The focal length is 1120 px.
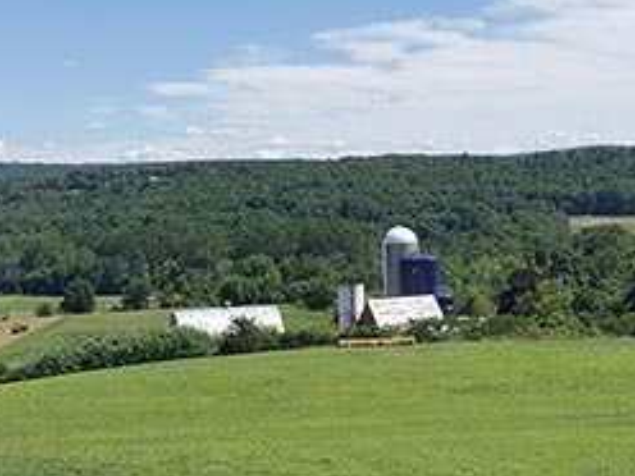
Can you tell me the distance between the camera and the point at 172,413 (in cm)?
6156

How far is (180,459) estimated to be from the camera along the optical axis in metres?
34.6

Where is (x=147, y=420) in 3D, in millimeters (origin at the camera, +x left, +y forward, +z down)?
(8669, 58982, 9373)

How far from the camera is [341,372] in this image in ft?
245

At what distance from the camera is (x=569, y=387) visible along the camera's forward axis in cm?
6521

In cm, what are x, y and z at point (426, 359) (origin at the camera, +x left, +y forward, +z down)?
(-766, 7765, 836)

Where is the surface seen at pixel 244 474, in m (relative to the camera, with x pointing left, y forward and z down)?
(1.84, 29.63, 6.12)

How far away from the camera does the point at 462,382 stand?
6895cm

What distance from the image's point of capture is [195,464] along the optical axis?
32674mm

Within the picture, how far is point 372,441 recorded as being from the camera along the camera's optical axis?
136 feet

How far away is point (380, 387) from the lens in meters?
67.6

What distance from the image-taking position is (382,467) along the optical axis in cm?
3099

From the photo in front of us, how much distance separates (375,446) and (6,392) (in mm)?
40583

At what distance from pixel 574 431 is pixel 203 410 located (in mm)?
25000
